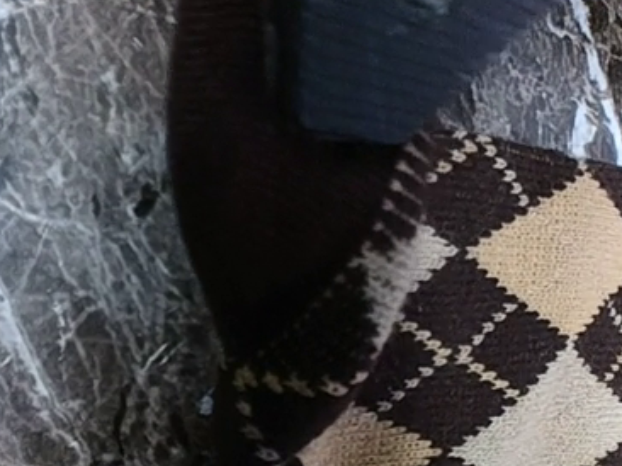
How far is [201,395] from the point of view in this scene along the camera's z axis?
9.3 cm

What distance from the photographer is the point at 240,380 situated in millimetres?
74

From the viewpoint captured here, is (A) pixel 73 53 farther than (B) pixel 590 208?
No

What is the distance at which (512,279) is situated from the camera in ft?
0.36

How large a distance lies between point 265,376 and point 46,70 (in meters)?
0.06

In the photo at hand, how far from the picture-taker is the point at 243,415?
0.243 feet

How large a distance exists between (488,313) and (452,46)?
0.07m

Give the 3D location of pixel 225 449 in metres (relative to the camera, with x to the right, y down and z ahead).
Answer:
(-0.012, 0.030, 0.076)

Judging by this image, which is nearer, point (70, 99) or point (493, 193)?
point (70, 99)

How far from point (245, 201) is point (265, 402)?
2.7cm

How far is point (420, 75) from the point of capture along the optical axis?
5.3 centimetres

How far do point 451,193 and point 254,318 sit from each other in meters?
0.05

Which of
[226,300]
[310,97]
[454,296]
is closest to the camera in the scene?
[310,97]

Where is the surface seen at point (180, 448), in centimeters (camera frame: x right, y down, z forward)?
(-2.1, 3.6, 9.1)

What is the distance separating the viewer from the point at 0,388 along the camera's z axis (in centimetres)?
7.9

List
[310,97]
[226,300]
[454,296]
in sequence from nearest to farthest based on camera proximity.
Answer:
[310,97]
[226,300]
[454,296]

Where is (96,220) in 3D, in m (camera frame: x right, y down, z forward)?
(-0.033, -0.002, 0.087)

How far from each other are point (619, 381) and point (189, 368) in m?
0.10

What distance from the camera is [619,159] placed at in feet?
0.47

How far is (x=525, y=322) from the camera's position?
0.363ft

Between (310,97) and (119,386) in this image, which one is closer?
(310,97)

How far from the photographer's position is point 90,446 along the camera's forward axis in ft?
0.28

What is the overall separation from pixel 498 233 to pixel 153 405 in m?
0.07
